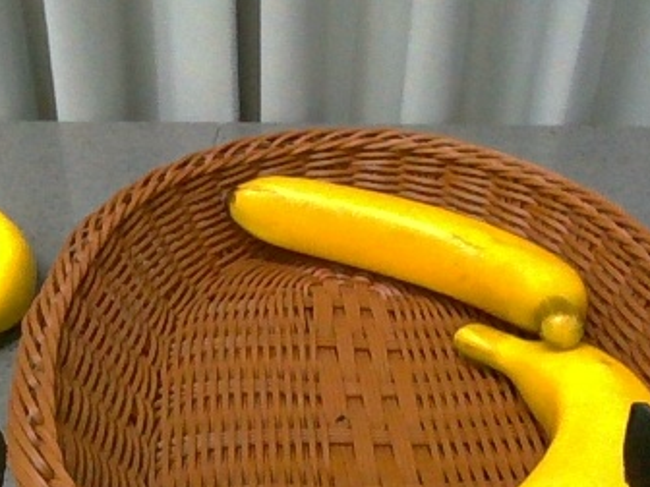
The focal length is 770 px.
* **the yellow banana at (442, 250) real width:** 3.9 centimeters
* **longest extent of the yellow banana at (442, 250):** 18.0 centimeters
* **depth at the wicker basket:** 31.5 centimeters
